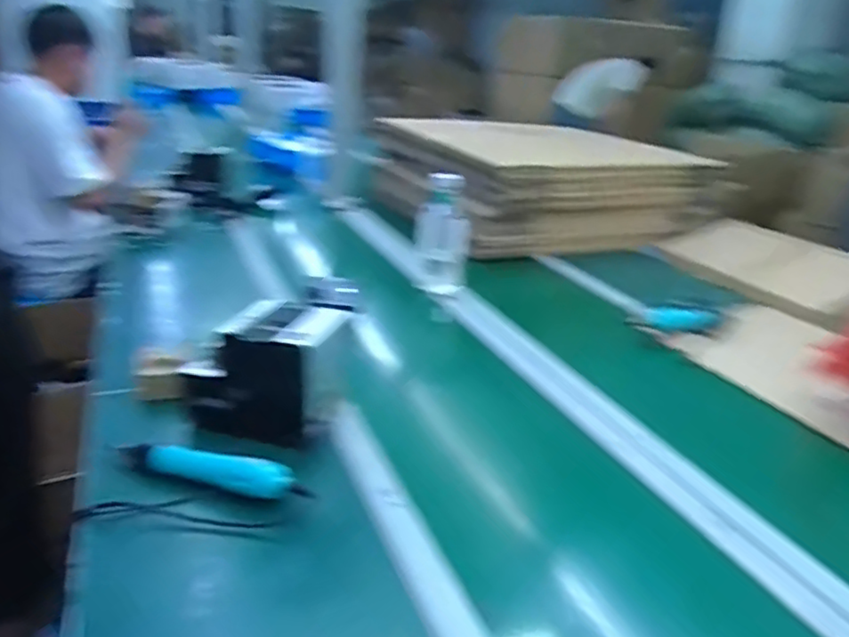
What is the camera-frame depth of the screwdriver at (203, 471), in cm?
76.6
